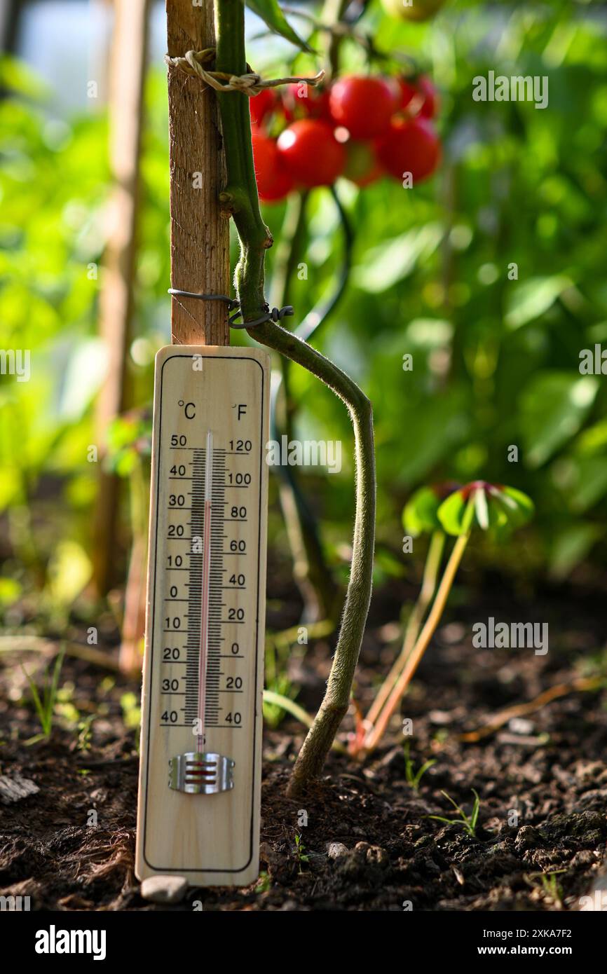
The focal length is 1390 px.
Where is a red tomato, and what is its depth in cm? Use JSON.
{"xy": [364, 104], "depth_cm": 65.4}
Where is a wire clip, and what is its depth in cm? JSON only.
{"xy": [235, 305], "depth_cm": 51.8}
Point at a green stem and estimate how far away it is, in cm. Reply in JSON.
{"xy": [290, 489], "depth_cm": 70.9}
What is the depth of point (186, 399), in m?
0.509
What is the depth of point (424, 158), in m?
0.682
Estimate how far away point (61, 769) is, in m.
0.593
